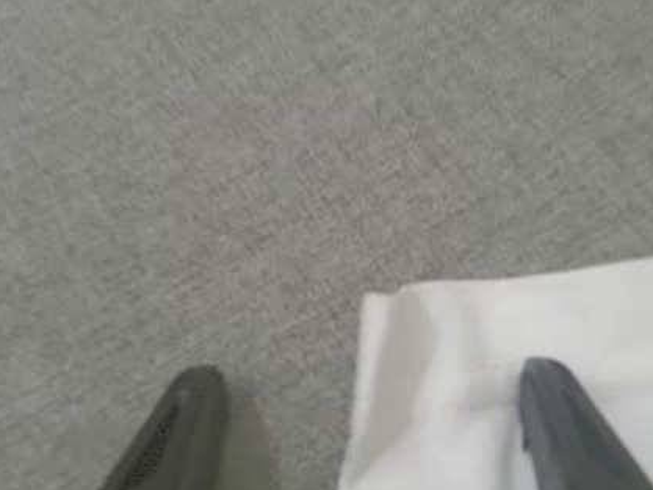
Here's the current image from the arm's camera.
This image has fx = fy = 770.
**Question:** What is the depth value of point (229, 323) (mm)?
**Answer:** 104 millimetres.

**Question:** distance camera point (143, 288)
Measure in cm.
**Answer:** 10.8 centimetres.

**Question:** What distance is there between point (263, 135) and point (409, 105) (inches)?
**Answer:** 0.9 inches.

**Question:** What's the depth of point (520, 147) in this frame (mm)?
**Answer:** 110 millimetres.

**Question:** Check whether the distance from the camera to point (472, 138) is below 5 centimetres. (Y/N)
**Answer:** N.

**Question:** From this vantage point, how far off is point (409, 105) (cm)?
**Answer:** 11.5 centimetres.

